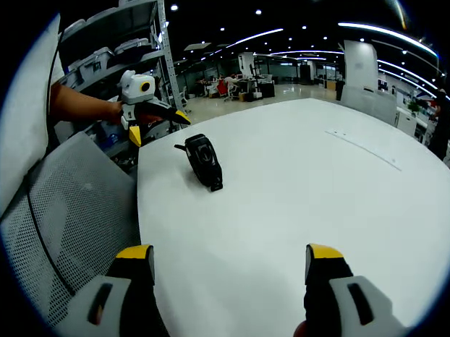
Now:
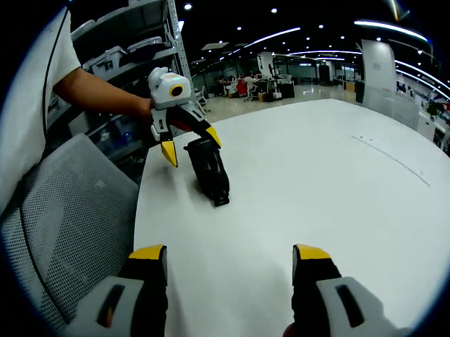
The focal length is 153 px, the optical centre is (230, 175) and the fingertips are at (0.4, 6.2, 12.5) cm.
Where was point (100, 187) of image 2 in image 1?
[101, 182]
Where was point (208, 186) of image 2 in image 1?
[204, 176]
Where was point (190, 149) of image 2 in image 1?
[188, 144]
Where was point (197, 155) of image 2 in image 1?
[196, 149]
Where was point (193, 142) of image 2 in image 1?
[190, 138]
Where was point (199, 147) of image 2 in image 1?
[196, 142]
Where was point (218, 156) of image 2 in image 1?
[212, 150]
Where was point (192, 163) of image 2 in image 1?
[189, 157]
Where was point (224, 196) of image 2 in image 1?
[219, 183]
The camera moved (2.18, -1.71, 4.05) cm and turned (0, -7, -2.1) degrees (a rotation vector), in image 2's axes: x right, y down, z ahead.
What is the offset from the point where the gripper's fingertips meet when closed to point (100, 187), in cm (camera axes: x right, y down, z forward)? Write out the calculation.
In image 1: (101, 182)
Lens distortion: too large to triangulate
Estimated depth ≈ 21.0 cm
Right of the camera ≈ -24.4 cm
Down from the camera ≈ 2.3 cm
Offset = (right, down, depth) - fingertips = (-24.4, 2.3, 21.0) - (0.4, 6.2, 12.5) = (-24.8, -3.9, 8.5) cm
Would closing now pinch that exact spot? no
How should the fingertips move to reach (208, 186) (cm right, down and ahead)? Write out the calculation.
In image 1: (204, 176)
Lens distortion: small
Without the rotation = (204, 176) rotated by (0, 7, 2.1) degrees = (223, 175)
Shift in x = 223 - 208 = 15 px
Pixels from centre = 223 - 230 = -7 px
Depth = (focal length × move right - pixels from centre × move ahead) / shift = (153 × 2.18 - (-7) × 4.05) / 15 = (333.54 - (-28.35)) / 15 = 361.89 / 15 = 24.1 cm
Right of the camera ≈ -3.5 cm
Down from the camera ≈ 1.9 cm
Offset = (right, down, depth) - fingertips = (-3.5, 1.9, 24.1) - (0.4, 6.2, 12.5) = (-3.9, -4.3, 11.6) cm
Would closing now pinch that exact spot? no
